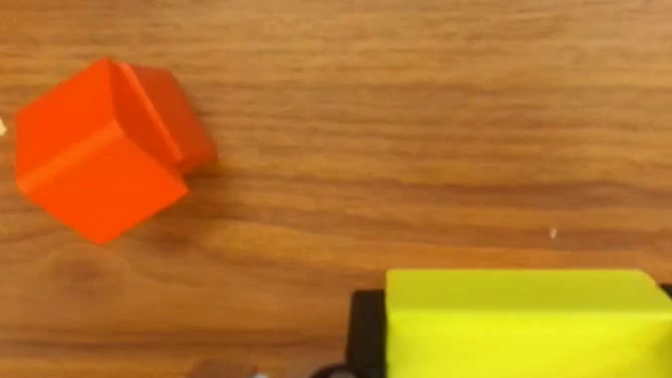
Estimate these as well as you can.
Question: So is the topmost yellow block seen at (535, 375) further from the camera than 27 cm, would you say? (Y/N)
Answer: N.

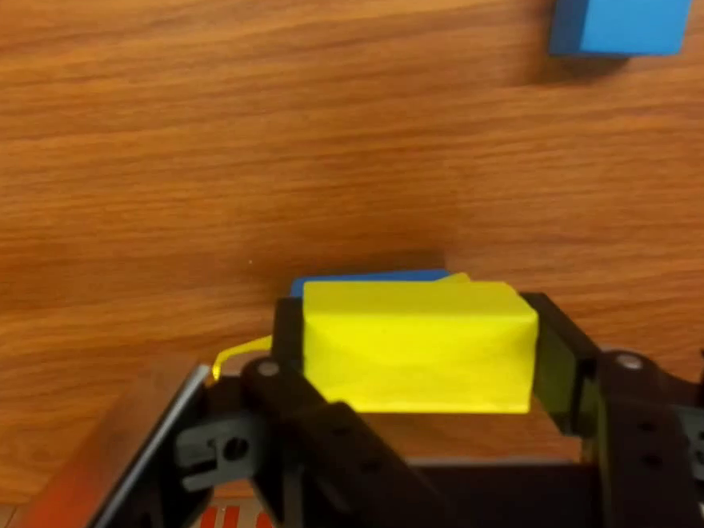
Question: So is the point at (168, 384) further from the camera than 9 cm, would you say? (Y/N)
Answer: Y.

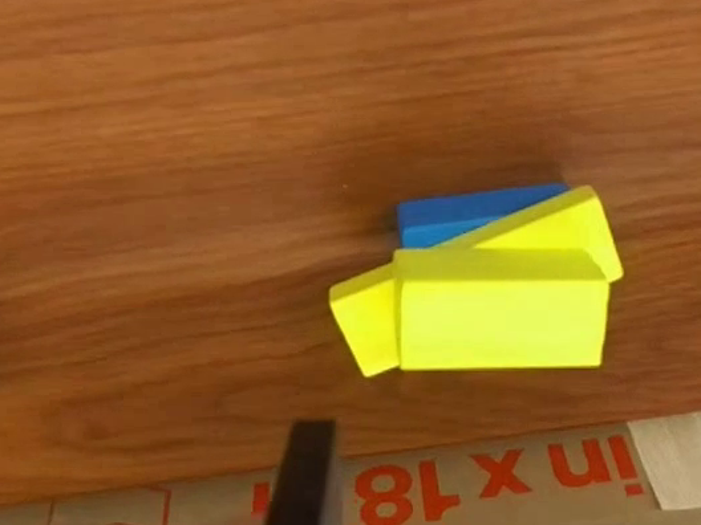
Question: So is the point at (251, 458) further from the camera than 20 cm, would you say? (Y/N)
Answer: Y.

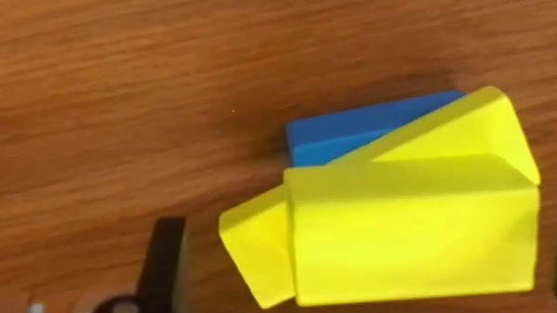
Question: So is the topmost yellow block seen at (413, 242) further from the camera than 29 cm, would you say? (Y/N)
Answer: N.

